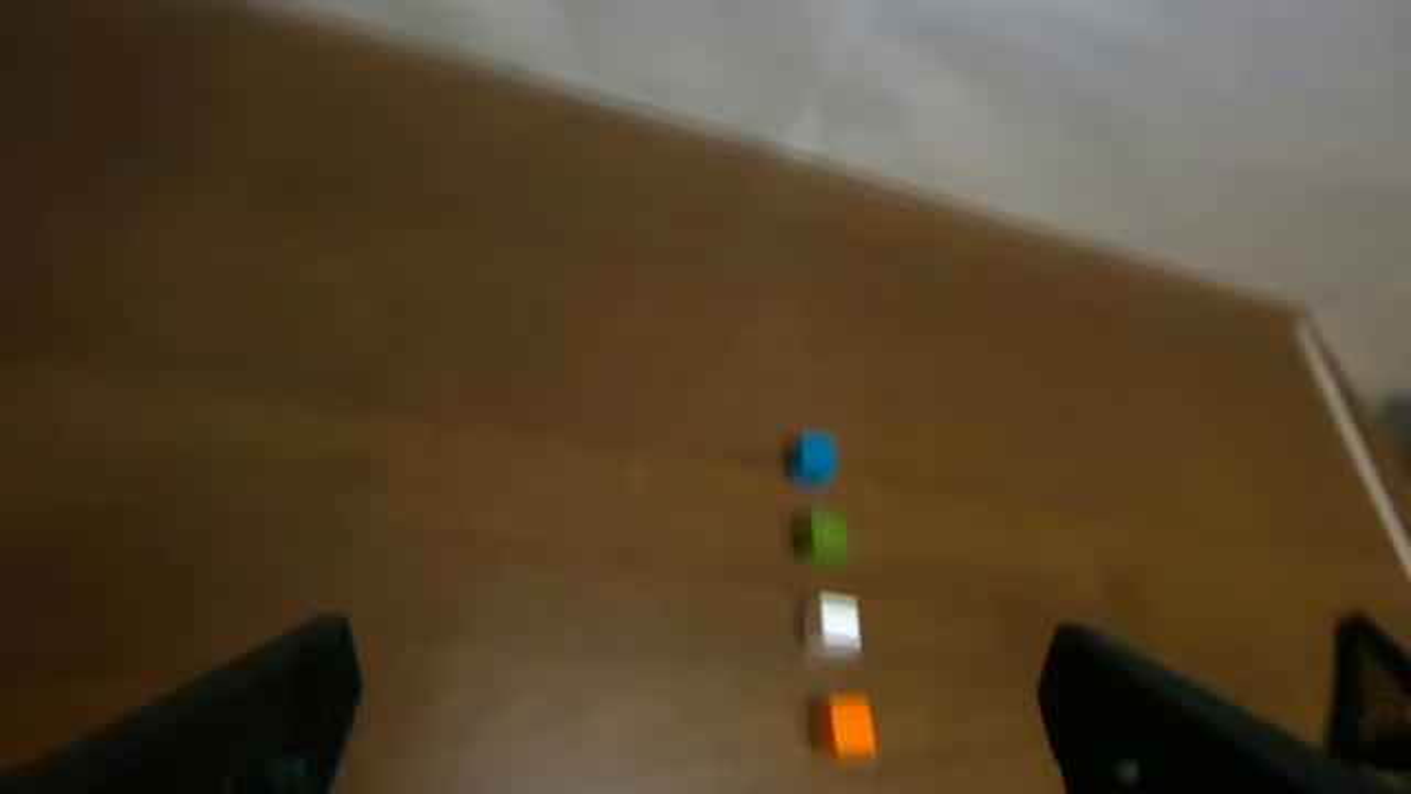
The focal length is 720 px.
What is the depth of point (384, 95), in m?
0.598
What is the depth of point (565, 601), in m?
0.425
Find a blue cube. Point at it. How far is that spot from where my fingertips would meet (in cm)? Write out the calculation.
Where the fingertips would meet: at (691, 663), depth ~ 9.6 cm
Blue cube: at (810, 457), depth ~ 52.2 cm
Forward = object depth - fingertip depth = 52.2 - 9.6 = 42.6 cm
Right of the fingertips ~ 8.7 cm
Down from the fingertips ~ 0.7 cm
Straight-line distance = sqrt(forward**2 + right**2 + down**2) = sqrt(42.6**2 + 8.7**2 + 0.7**2) = 43.5 cm
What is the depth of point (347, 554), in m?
0.398
